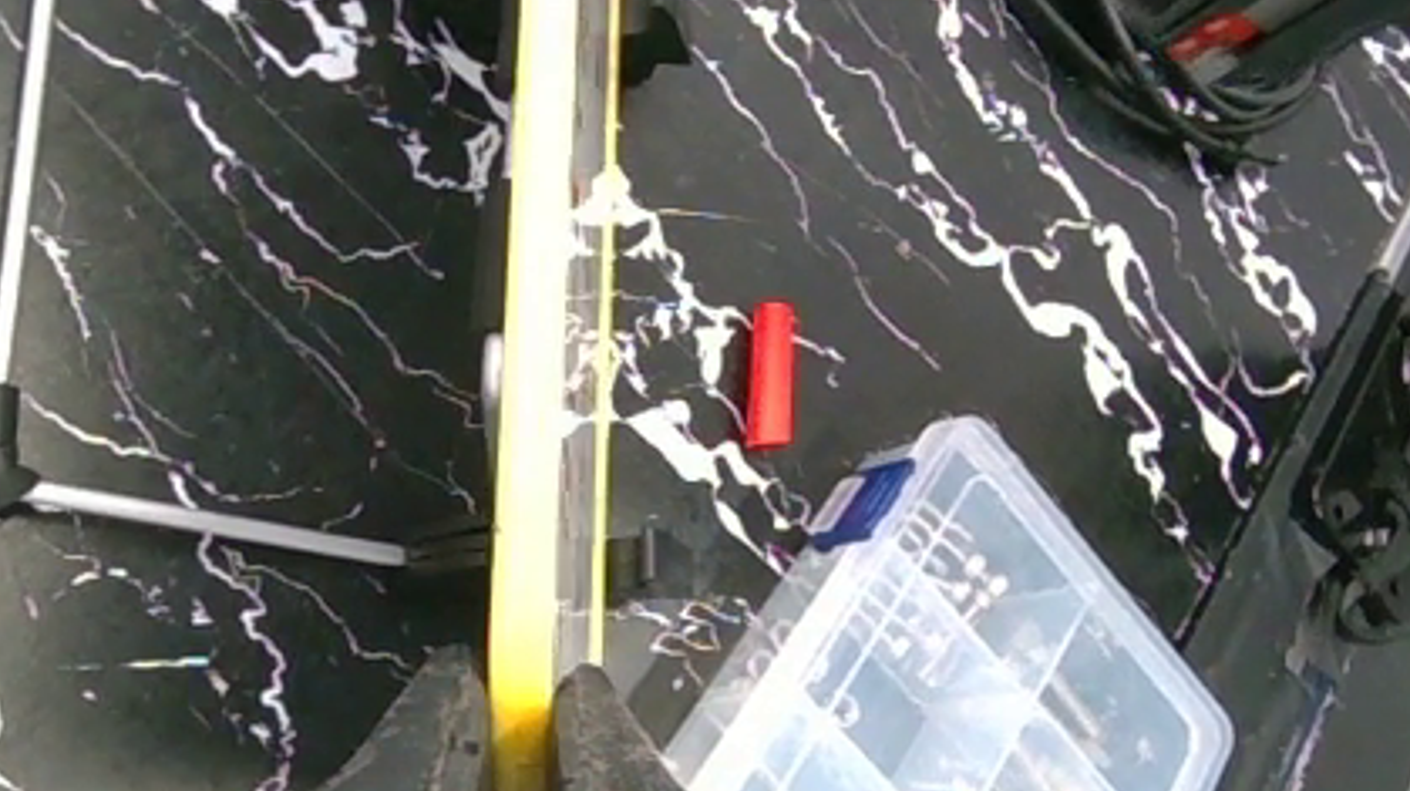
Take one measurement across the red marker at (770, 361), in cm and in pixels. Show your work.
Actual size ≈ 4.2 cm
Opposite edges: (767, 450), (773, 302)
Size in pixels = √((773 - 767)² + (450 - 302)²) = 148 px
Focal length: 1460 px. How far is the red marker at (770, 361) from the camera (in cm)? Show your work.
Depth = focal length · actual size / size in pixels = 1460 · 4.2 / 148 = 41.4 cm
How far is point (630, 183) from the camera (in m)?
0.401
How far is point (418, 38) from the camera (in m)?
0.376
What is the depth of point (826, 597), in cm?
36.4
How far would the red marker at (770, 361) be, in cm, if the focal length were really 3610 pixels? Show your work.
Depth = focal length · actual size / size in pixels = 3610 · 4.2 / 148 = 102.4 cm
